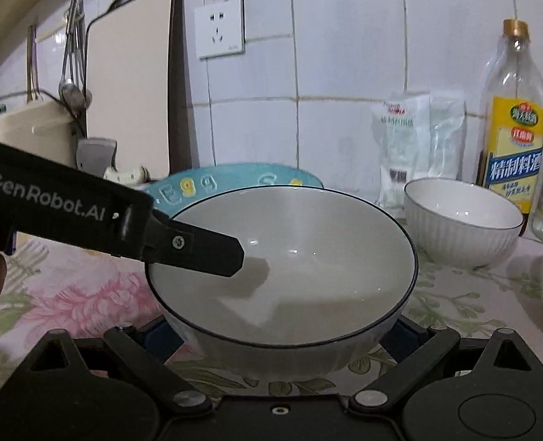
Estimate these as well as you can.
Checking: how far is the surface at (283, 206) from my camera right now?

0.173 m

From this vantage point, how far off is the surface at (343, 3)?

0.323 m

the depth at the surface at (354, 180)?

0.424 m

Could you figure out which of the surface at (133, 91) and the surface at (58, 310) is farther away?

the surface at (133, 91)

